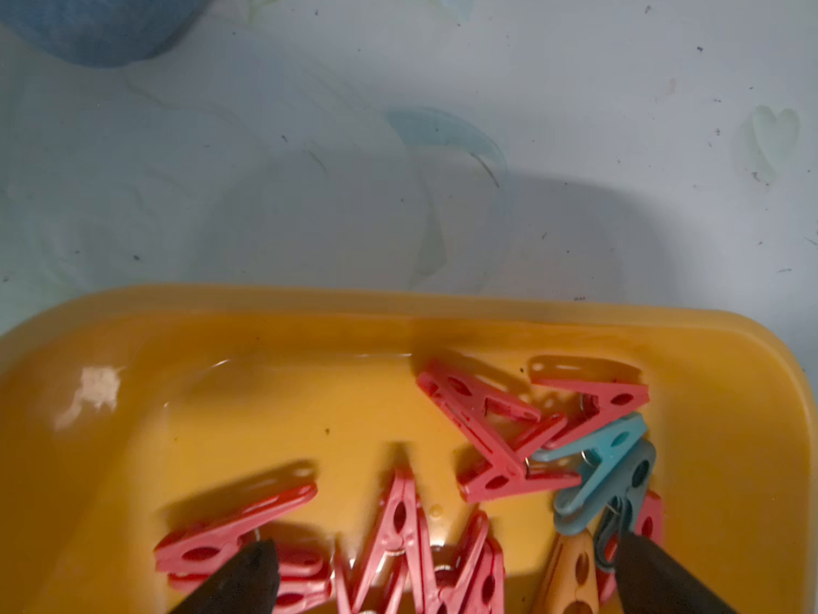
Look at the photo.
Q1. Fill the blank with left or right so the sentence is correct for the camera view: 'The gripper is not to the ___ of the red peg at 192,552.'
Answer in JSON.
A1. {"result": "left"}

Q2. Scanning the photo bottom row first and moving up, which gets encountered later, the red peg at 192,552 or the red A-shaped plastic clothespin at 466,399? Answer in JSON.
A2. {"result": "the red A-shaped plastic clothespin"}

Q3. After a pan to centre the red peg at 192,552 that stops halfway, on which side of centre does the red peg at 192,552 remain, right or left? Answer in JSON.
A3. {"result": "left"}

